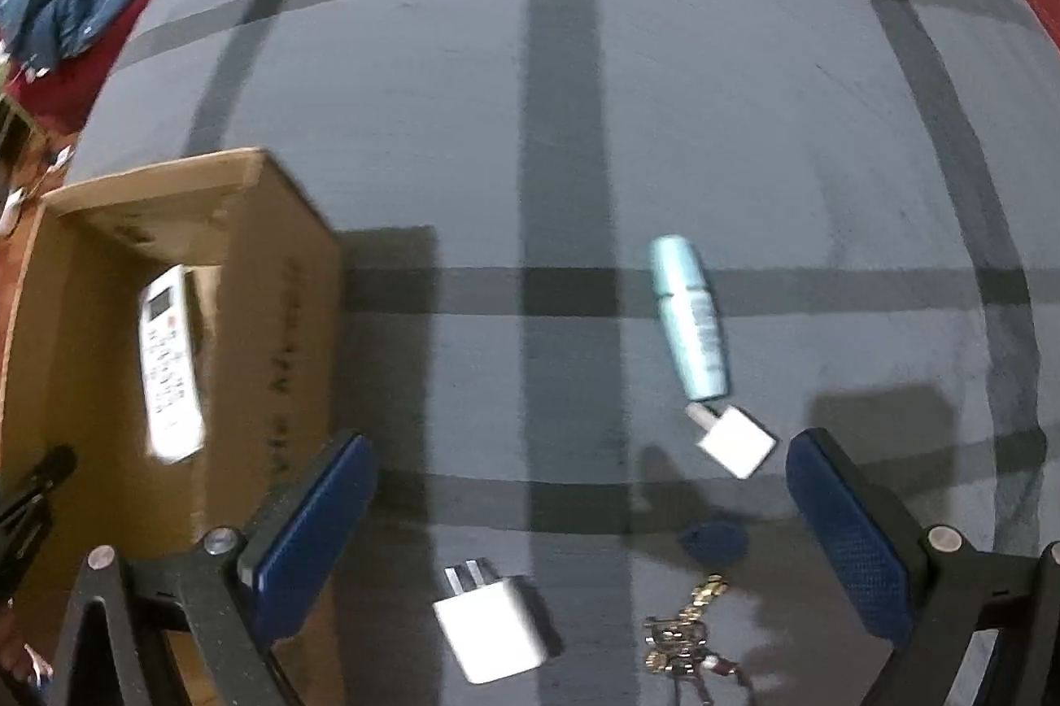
Q1. Would you be wrong to say the teal tube @ (690, 329) is in neither the centre nor the left of the picture?
A1. no

Q2. Suppose the frame were flipped horizontally; would the teal tube @ (690, 329) then be rightward of the remote @ (169, 359)?
A2. no

Q3. Suppose a sheet of paper hides the photo's left half. Would most of the remote @ (169, 359) be hidden?
A3. yes

Q4. Counting pixel rows from the top of the image, which of the smaller white charger @ (735, 441) or the teal tube @ (690, 329) has the lower row index?
A4. the teal tube

